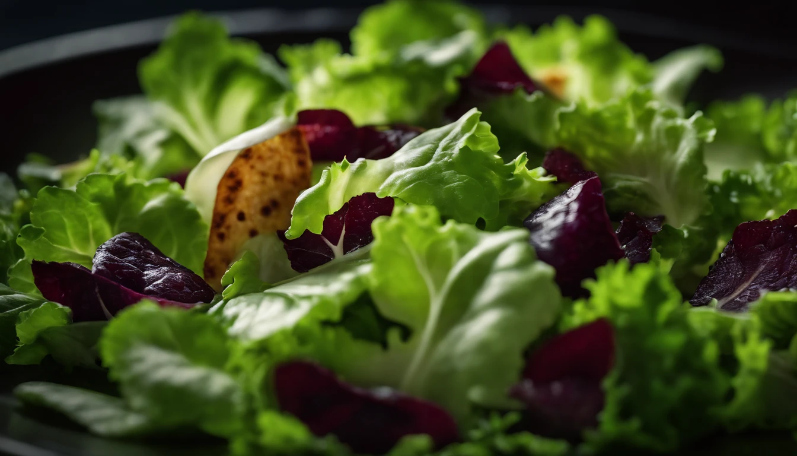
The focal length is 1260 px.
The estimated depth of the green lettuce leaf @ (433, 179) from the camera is 0.34 metres.
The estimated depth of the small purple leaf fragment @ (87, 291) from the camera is 0.34 metres.
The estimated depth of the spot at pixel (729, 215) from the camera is 0.38 metres.
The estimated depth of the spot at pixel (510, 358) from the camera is 0.30 metres.
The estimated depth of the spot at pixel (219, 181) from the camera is 0.37 metres.
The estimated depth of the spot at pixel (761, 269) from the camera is 0.35 metres.
